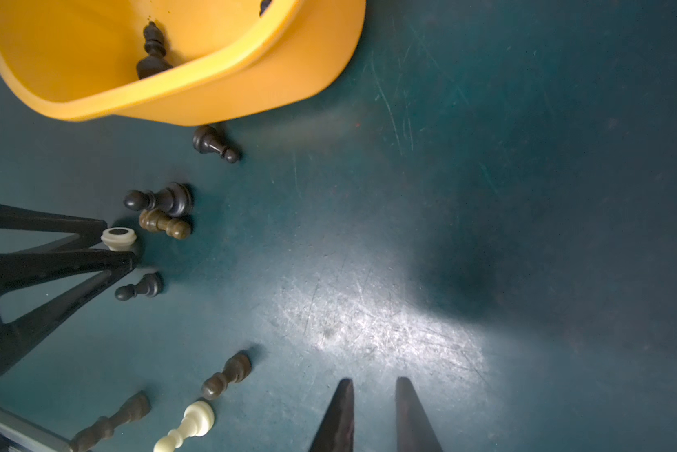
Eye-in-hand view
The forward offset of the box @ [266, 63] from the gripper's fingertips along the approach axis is 5.0 cm.
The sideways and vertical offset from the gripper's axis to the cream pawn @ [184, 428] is 12.2 cm left and 9.9 cm down.
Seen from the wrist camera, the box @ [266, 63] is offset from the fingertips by 3.6 cm left.
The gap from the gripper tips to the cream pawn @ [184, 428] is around 16.5 cm.
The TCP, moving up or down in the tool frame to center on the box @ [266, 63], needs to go 9.7 cm up.
